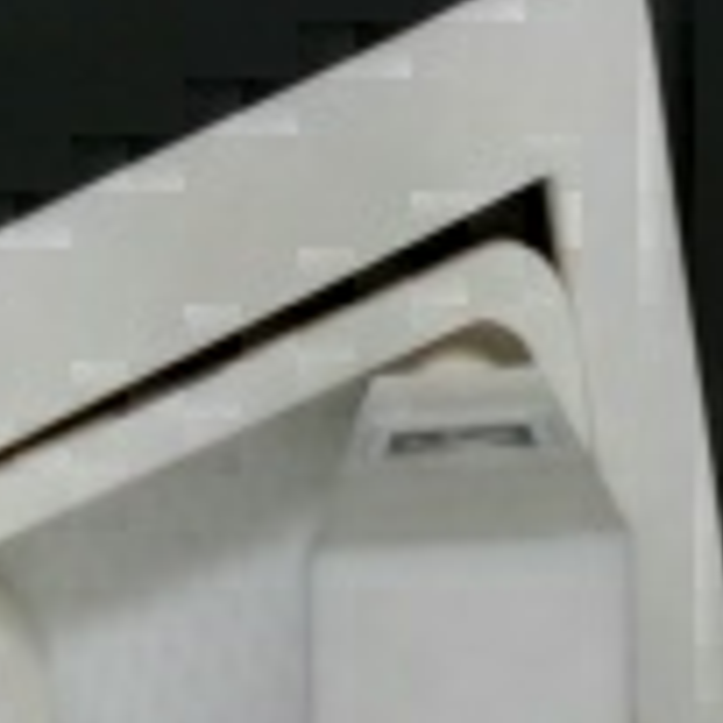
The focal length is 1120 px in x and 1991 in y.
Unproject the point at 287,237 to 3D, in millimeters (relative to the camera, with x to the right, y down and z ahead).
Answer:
(-13, -12, 204)

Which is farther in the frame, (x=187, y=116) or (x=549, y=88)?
(x=187, y=116)

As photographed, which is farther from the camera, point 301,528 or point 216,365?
point 301,528

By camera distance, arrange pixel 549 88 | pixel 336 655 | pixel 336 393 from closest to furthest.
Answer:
pixel 336 655, pixel 549 88, pixel 336 393

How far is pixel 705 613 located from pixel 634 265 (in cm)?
3.9

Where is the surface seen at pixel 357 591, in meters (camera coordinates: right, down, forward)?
(0.000, 0.012, 0.102)

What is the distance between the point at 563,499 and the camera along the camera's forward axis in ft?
0.37

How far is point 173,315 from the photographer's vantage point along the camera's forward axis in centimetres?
20.7

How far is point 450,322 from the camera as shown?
20.2cm

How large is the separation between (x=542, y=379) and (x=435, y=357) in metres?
0.03

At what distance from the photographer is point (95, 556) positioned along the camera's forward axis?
0.24 m

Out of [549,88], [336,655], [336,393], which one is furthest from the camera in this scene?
[336,393]

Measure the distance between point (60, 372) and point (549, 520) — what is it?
0.410 feet

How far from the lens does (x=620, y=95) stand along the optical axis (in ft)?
0.65

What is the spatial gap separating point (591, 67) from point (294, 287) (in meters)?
0.06

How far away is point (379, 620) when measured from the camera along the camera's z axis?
0.10m

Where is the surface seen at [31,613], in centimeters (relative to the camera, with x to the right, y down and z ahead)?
(-6.5, 2.9, 23.7)

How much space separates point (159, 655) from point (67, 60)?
69 millimetres

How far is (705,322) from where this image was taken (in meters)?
0.23

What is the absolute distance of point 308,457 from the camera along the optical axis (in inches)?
9.11

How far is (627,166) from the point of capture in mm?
199

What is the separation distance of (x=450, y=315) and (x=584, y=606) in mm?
104
